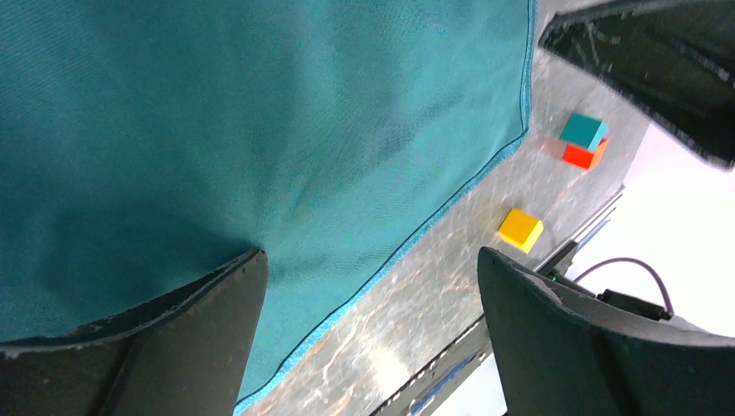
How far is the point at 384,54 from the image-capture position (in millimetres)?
148

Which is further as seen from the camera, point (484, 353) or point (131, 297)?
point (484, 353)

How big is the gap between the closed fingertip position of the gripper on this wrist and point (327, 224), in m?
0.03

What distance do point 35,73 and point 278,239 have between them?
0.296ft

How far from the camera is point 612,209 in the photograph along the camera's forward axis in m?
0.69

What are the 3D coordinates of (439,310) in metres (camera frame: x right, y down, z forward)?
(0.055, 0.085, 0.314)

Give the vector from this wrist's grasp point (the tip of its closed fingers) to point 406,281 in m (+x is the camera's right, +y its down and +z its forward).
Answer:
(0.024, 0.029, 0.100)

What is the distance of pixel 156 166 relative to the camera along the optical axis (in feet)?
0.35

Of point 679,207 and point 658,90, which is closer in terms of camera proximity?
point 658,90

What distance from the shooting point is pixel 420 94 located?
0.569 feet

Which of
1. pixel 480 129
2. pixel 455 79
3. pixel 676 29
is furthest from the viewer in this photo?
pixel 480 129

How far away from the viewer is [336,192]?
0.16m

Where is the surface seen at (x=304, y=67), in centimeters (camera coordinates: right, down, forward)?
(-2.3, -4.8, 12.6)

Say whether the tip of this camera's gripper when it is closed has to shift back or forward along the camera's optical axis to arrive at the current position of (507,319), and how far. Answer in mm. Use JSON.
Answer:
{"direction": "back", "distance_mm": 35}

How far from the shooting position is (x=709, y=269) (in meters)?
0.62

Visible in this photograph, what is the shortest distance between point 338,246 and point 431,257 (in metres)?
0.10

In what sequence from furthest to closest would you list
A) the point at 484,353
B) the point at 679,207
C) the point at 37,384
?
the point at 679,207 → the point at 484,353 → the point at 37,384

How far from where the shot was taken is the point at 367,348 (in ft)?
0.84

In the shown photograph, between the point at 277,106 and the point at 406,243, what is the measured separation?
123 millimetres

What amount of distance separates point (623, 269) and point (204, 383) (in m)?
0.84

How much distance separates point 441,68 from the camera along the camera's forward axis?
0.574ft

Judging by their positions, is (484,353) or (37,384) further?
(484,353)

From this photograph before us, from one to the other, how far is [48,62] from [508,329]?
13.7 centimetres

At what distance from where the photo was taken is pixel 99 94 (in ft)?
0.30

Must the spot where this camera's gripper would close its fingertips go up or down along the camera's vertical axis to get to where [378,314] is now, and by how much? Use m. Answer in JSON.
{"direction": "down", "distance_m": 0.050}

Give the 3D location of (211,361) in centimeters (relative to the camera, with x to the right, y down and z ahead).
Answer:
(-4.4, 4.1, 10.0)

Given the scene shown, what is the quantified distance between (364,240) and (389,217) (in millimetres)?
18
